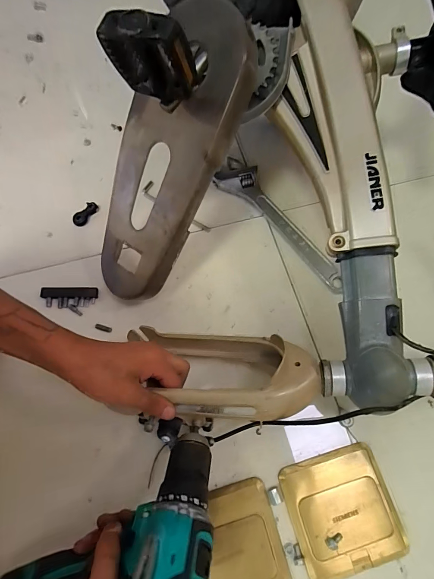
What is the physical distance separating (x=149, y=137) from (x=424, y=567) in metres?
0.57

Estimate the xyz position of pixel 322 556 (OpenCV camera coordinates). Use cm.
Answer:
(11.6, 29.2, 33.4)

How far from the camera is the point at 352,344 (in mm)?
344

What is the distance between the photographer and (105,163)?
1.861 ft

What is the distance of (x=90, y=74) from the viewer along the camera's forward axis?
637 mm

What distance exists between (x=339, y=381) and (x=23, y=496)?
0.39 m

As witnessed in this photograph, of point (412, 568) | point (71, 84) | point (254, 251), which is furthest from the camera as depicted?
point (71, 84)

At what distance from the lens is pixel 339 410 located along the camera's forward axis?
0.40 metres

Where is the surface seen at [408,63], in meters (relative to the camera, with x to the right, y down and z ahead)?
(0.229, -0.269, 0.397)

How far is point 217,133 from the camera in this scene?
1.164ft

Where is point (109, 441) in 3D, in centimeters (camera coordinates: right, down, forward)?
(-13.1, 18.8, 39.6)

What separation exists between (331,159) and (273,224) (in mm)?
142

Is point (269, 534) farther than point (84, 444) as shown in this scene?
No

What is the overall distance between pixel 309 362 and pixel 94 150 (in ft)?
1.63

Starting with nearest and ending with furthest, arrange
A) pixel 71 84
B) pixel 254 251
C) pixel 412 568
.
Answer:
1. pixel 412 568
2. pixel 254 251
3. pixel 71 84

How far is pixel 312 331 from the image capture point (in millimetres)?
441

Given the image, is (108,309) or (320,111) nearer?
(320,111)

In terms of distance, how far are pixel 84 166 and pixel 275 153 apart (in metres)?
0.33

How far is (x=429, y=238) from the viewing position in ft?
1.62

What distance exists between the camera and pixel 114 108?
59.3cm

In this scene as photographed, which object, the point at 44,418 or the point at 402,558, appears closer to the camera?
the point at 402,558

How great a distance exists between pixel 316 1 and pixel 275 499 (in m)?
0.57

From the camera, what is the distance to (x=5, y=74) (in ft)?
2.21
